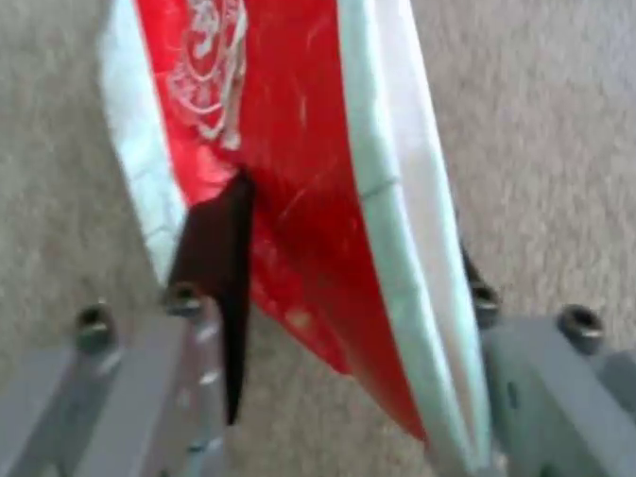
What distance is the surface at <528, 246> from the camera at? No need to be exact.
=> 20 centimetres
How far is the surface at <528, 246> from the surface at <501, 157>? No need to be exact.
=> 3 centimetres
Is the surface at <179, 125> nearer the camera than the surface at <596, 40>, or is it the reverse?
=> The surface at <179, 125>
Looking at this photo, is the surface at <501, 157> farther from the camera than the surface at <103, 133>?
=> Yes
